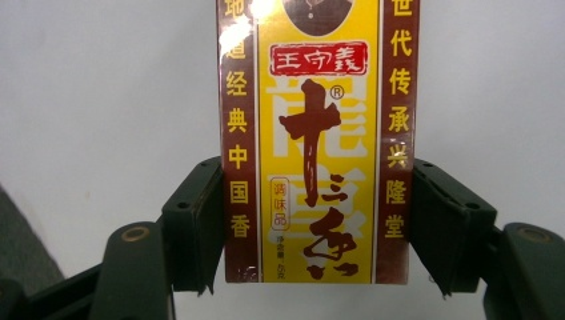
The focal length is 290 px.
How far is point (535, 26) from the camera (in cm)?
12.0
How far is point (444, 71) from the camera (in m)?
0.127
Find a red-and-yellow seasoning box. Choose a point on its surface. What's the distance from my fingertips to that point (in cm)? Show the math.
Where the fingertips would meet: pixel (307, 179), depth ≈ 11.4 cm
Red-and-yellow seasoning box: pixel (319, 56), depth ≈ 7.5 cm
Ahead = object depth − fingertip depth = 7.5 − 11.4 = -3.9 cm
Right of the fingertips ≈ 0.0 cm
Down from the fingertips ≈ -3.4 cm
Total distance = √(ahead² + right² + down²) = √((-3.9)² + 0.0² + (-3.4)²) = 5.2 cm
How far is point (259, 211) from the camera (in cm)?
8.2
